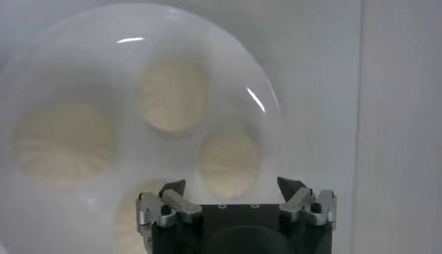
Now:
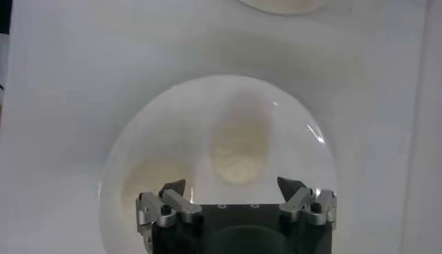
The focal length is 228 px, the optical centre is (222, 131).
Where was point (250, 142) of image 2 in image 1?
[187, 88]
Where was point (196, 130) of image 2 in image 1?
[119, 69]
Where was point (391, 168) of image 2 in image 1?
[341, 125]
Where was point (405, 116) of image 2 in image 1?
[351, 73]
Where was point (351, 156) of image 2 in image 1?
[300, 110]
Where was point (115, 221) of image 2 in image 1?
[5, 179]
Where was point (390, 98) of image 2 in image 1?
[336, 53]
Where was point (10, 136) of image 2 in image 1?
out of view
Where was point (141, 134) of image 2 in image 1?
[43, 68]
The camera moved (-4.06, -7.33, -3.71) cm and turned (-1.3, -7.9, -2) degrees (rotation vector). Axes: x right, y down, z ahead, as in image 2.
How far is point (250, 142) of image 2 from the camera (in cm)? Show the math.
In image 1: (187, 88)
Lens distortion: small
Corrected for the turn = (187, 88) rotated by (1.3, 7.9, 2) degrees = (220, 82)
Shift in y = 82 - 142 = -60 px
Pixels from centre = 82 - 131 = -49 px
Depth = (focal length * move down - pixels from centre * move ahead) / shift = (228 * (-7.33) - (-49) * (-3.71)) / (-60) = (-1671.24 - 181.79) / (-60) = -1853.03 / (-60) = 30.9 cm
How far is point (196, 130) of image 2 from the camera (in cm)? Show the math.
In image 1: (119, 69)
Lens distortion: small
Corrected for the turn = (119, 69) rotated by (1.3, 7.9, 2) degrees = (156, 64)
Shift in y = 64 - 130 = -66 px
Pixels from centre = 64 - 131 = -67 px
Depth = (focal length * move down - pixels from centre * move ahead) / shift = (228 * (-7.33) - (-67) * (-3.71)) / (-66) = (-1671.24 - 248.57) / (-66) = -1919.81 / (-66) = 29.1 cm
